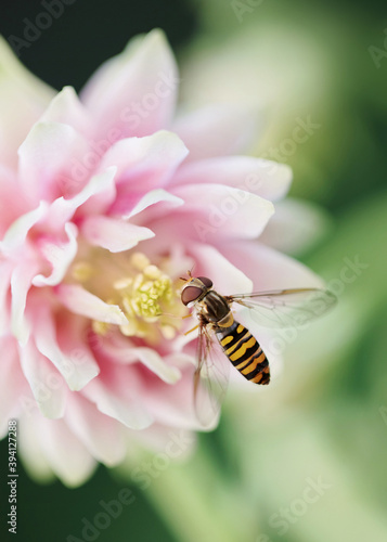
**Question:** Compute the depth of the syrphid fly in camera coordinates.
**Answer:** The syrphid fly sits 84 millimeters from the camera.

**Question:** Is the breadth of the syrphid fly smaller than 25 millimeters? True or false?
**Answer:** true

